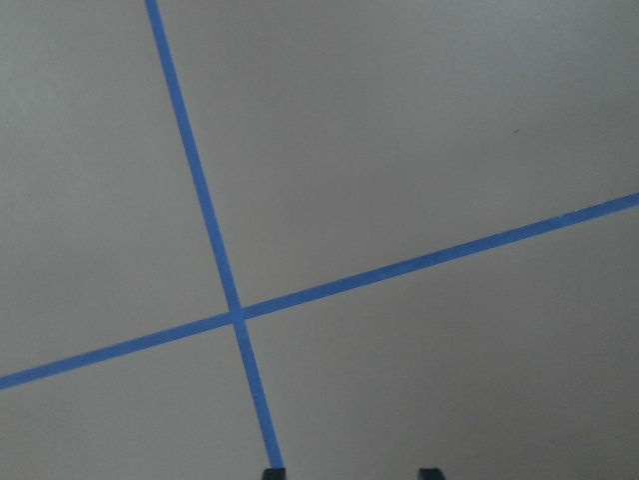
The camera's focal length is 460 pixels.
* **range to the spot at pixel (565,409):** 13.9 in
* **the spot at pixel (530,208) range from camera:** 14.5 in
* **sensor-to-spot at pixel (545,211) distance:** 14.5 in
